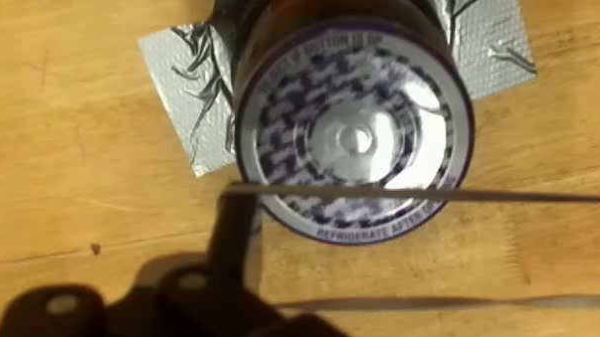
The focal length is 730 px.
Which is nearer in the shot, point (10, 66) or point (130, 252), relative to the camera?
point (10, 66)

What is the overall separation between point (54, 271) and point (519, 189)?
0.235 m

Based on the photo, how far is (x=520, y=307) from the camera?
15.24 inches

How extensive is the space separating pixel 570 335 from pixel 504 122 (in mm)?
130

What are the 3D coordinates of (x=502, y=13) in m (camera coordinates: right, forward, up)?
(0.092, 0.323, 0.070)

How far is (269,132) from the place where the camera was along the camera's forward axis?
0.194 meters

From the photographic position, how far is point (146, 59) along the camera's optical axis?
1.087 ft

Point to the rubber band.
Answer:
[525,198]

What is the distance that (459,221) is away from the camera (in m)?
0.368

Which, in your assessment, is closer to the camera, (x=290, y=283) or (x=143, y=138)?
(x=143, y=138)

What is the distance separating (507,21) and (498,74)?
0.99 inches

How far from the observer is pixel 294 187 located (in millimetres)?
195

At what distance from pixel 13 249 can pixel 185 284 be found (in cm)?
28.2

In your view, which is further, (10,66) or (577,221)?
(577,221)

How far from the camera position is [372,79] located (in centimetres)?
18.9

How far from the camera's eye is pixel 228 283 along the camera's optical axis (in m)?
0.117

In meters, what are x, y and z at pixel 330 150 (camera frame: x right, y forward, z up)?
(0.008, 0.196, 0.005)

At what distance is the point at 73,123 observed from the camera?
0.343 meters
